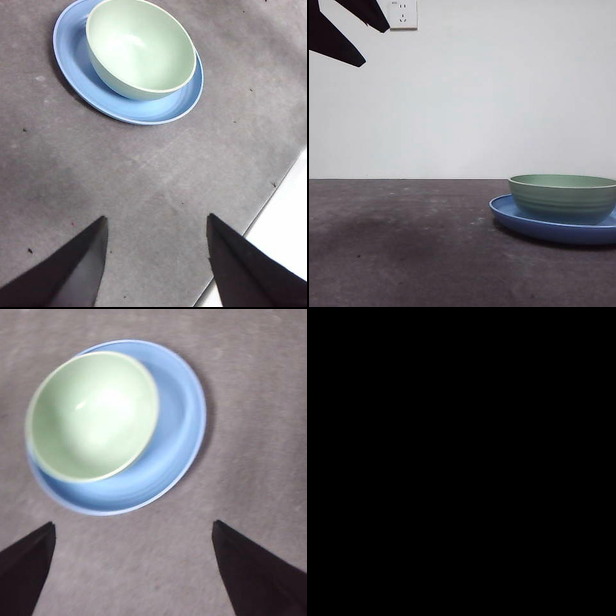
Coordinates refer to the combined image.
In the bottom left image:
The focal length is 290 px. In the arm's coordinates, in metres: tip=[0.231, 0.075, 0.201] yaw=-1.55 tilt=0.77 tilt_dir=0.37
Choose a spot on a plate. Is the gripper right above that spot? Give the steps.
Plate: pixel (180, 431)
Where the gripper would land: (189, 550)
Error right in the image ≈ -0.002 m
Error up in the image ≈ 0.125 m
Image right, in the arm's axes = (cos(yaw), sin(yaw)) = (cos(-1.55), sin(-1.55)) = (0.021, -1.000)
Image up, in the arm's axes = (-sin(yaw), cos(yaw)) = (1.000, 0.021)
Move = error right × image right + error up × image up = -0.002 × (0.021, -1.000) + 0.125 × (1.000, 0.021) = (0.125, 0.005) m
Goal = tip + move = (0.231, 0.075) + (0.125, 0.005) = (0.356, 0.080) m
Length of the move = √(0.125² + 0.005²) = 0.125 m
Lined up (within 0.02 m)? 0.125 ≥ 0.02, so no
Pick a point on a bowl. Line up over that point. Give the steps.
Bowl: pixel (91, 414)
Where the gripper would land: (189, 550)
Error right in the image ≈ -0.109 m
Error up in the image ≈ 0.157 m
Image right, in the arm's axes = (cos(yaw), sin(yaw)) = (cos(-1.55), sin(-1.55)) = (0.021, -1.000)
Image up, in the arm's axes = (-sin(yaw), cos(yaw)) = (1.000, 0.021)
Move = error right × image right + error up × image up = -0.109 × (0.021, -1.000) + 0.157 × (1.000, 0.021) = (0.155, 0.112) m
Goal = tip + move = (0.231, 0.075) + (0.155, 0.112) = (0.386, 0.187) m
Length of the move = √(0.155² + 0.112²) = 0.191 m
Lined up already (within 0.02 m)? 0.191 ≥ 0.02, so no
